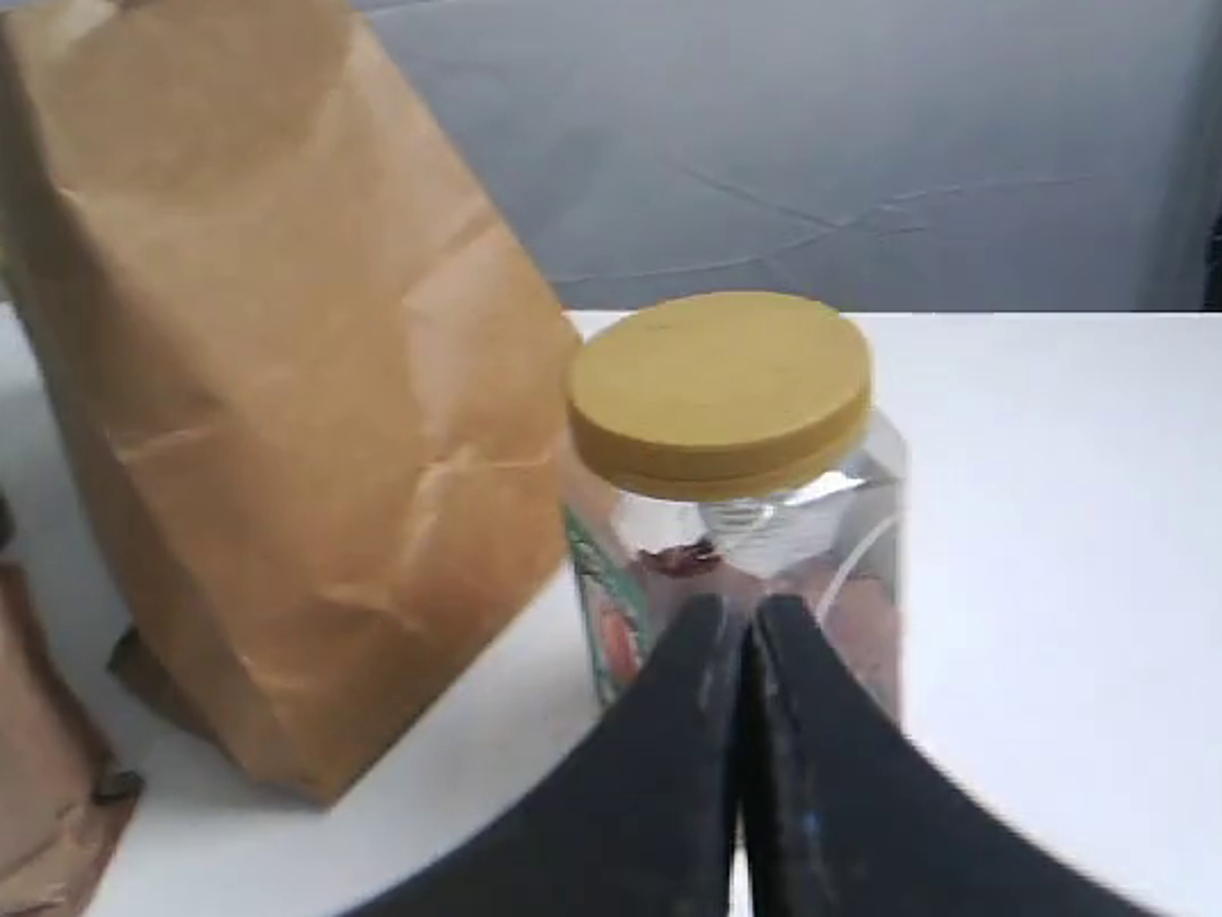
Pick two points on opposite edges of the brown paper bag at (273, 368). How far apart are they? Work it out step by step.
Actual size ≈ 19.6 cm
Endpoints: (67, 442), (540, 275)
Size in pixels = √((540 − 67)² + (442 − 275)²) = 502 px
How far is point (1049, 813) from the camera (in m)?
0.378
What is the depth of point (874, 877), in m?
0.065
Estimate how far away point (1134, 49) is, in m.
0.795
